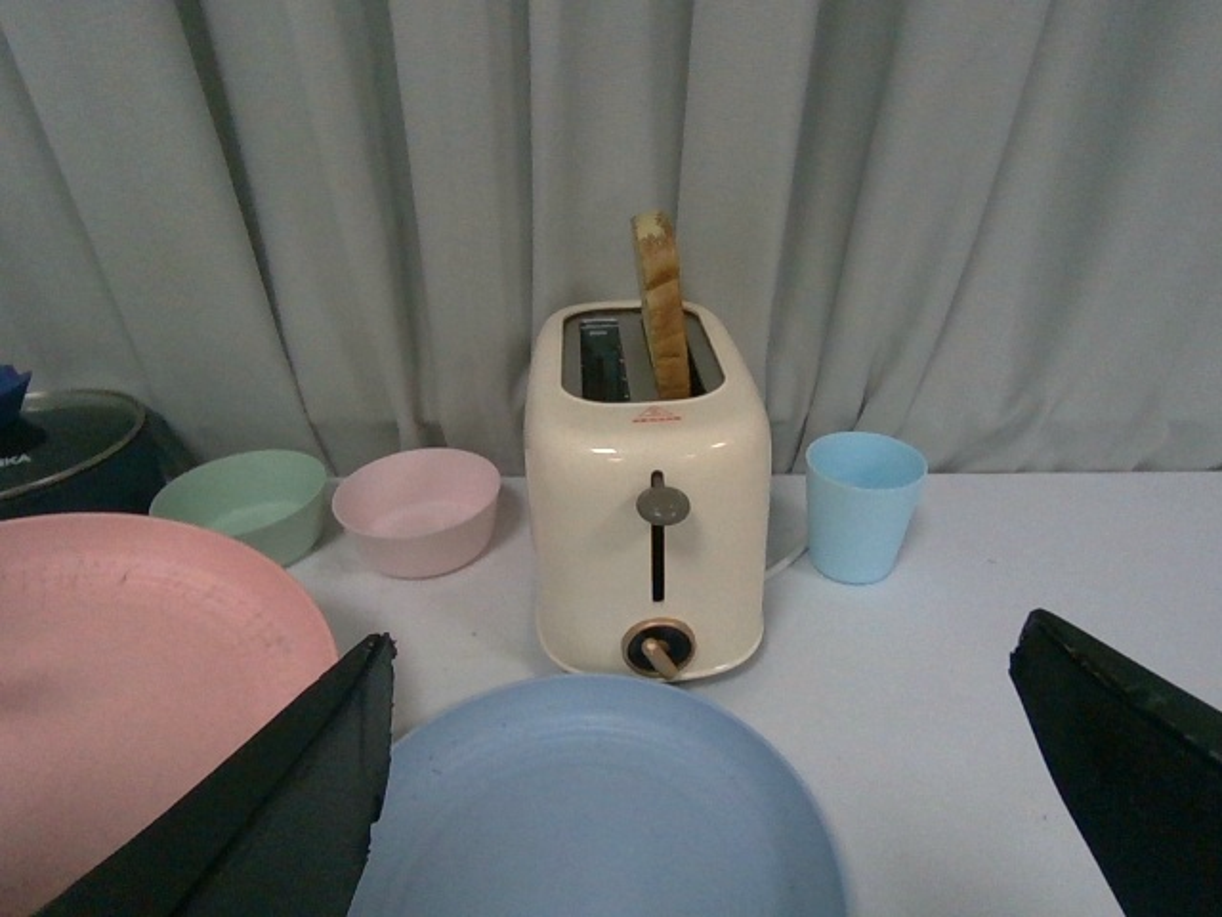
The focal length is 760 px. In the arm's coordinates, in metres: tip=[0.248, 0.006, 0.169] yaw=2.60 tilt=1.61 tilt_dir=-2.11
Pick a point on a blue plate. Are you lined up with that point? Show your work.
Blue plate: pixel (594, 805)
Where the gripper would land if it went straight down: below the picture
Gap right in the picture ≈ -0.023 m
Gap up in the picture ≈ 0.167 m
Picture right, in the arm's axes = (cos(yaw), sin(yaw)) = (cos(2.60), sin(2.60)) = (-0.857, 0.516)
Picture up, in the arm's axes = (-sin(yaw), cos(yaw)) = (-0.516, -0.857)
Move = gap right × picture right + gap up × picture up = -0.023 × (-0.857, 0.516) + 0.167 × (-0.516, -0.857) = (-0.066, -0.155) m
Goal = tip + move = (0.248, 0.006) + (-0.066, -0.155) = (0.182, -0.149) m
Distance to move = √((-0.066)² + (-0.155)²) = 0.168 m
Lined up (within 0.02 m)? 0.168 ≥ 0.02, so no
